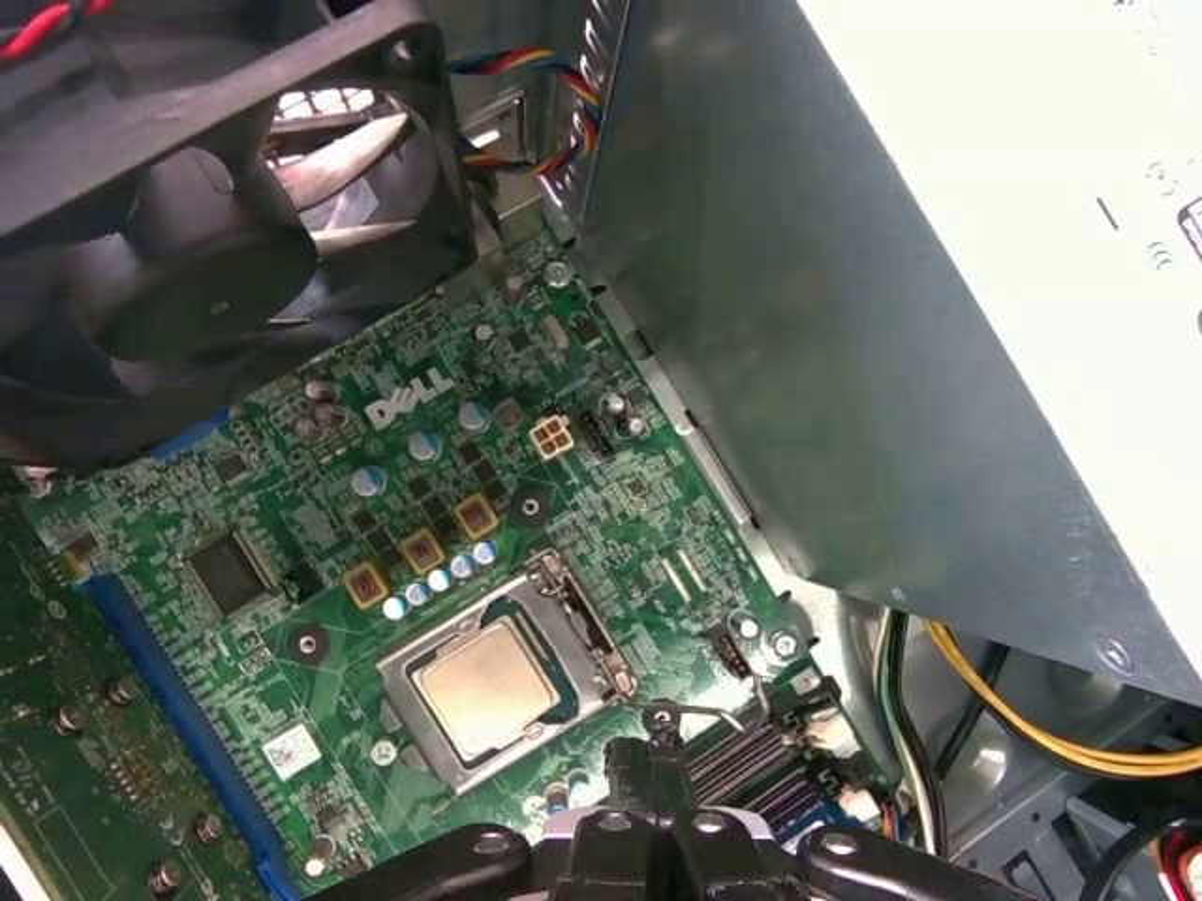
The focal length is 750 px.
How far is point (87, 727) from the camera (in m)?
0.168
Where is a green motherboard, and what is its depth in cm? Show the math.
Pixel: (340, 564)
Edges: (207, 715), (671, 426)
Size in the image = √((671 - 207)² + (715 - 426)²) = 547 px
Physical size ≈ 15.9 cm
Distance from the camera = focal length · physical size / size in the image = 750 · 15.9 / 547 = 21.8 cm
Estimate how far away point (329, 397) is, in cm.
21.3
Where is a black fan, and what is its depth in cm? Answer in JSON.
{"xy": [181, 263], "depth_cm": 10.7}
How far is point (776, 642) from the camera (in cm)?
22.8
